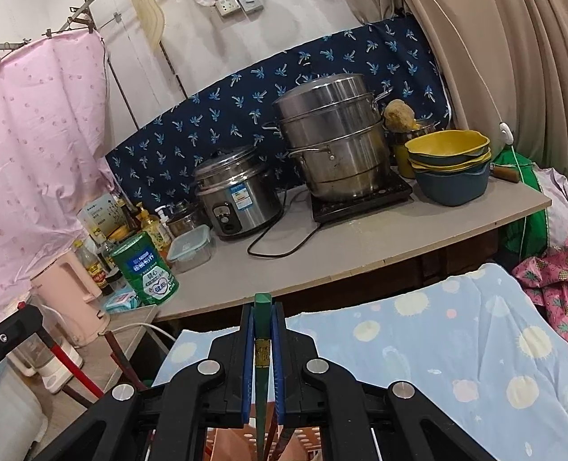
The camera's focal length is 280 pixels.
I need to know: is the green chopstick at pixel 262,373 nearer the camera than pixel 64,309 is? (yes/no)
Yes
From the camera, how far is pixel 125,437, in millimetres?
It's about 43 mm away.
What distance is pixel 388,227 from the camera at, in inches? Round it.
Its depth is about 25 in.
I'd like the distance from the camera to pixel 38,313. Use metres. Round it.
It's roughly 0.13 m from the lens.
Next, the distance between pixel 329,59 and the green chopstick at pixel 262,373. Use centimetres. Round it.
approx 103 cm
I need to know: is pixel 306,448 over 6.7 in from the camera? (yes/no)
Yes
